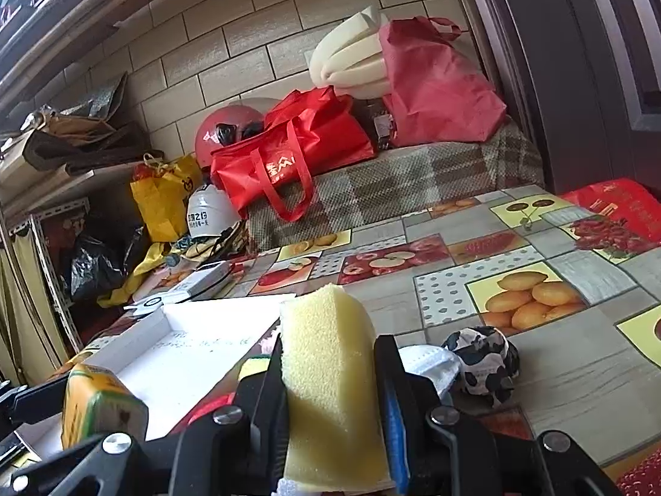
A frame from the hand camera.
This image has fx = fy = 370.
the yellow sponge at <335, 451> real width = 0.023 meters
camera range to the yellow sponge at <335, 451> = 0.084 meters
